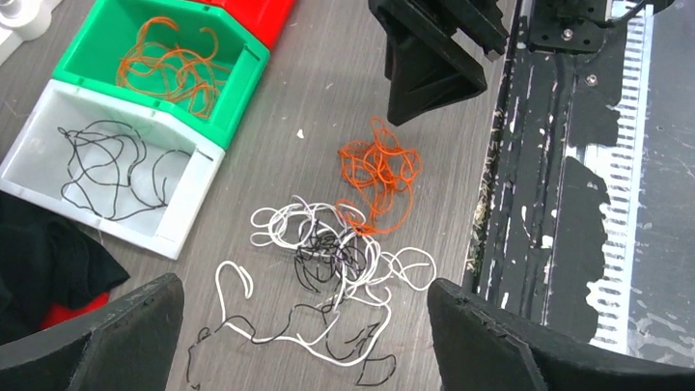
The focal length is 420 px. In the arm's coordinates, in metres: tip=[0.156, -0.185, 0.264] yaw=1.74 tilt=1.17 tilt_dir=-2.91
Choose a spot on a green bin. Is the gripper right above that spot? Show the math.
Green bin: at (107, 34)
Going straight down, the gripper lands at: (348, 331)
Error right in the picture ≈ -0.245 m
Error up in the picture ≈ 0.309 m
Picture right, in the arm's axes = (cos(yaw), sin(yaw)) = (cos(1.74), sin(1.74)) = (-0.168, 0.986)
Picture up, in the arm's axes = (-sin(yaw), cos(yaw)) = (-0.986, -0.168)
Move = error right * picture right + error up * picture up = -0.245 * (-0.168, 0.986) + 0.309 * (-0.986, -0.168) = (-0.264, -0.293) m
Target = tip + move = (0.156, -0.185) + (-0.264, -0.293) = (-0.108, -0.478) m
Distance to move = sqrt((-0.264)^2 + (-0.293)^2) = 0.394 m
Lined up (within 0.02 m)? 0.394 >= 0.02, so no
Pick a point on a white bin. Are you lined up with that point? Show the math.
White bin: at (107, 161)
Going straight down, the gripper lands at: (348, 331)
Error right in the picture ≈ -0.257 m
Error up in the picture ≈ 0.183 m
Picture right, in the arm's axes = (cos(yaw), sin(yaw)) = (cos(1.74), sin(1.74)) = (-0.168, 0.986)
Picture up, in the arm's axes = (-sin(yaw), cos(yaw)) = (-0.986, -0.168)
Move = error right * picture right + error up * picture up = -0.257 * (-0.168, 0.986) + 0.183 * (-0.986, -0.168) = (-0.137, -0.284) m
Target = tip + move = (0.156, -0.185) + (-0.137, -0.284) = (0.019, -0.469) m
Distance to move = sqrt((-0.137)^2 + (-0.284)^2) = 0.315 m
Lined up (within 0.02 m)? 0.315 >= 0.02, so no
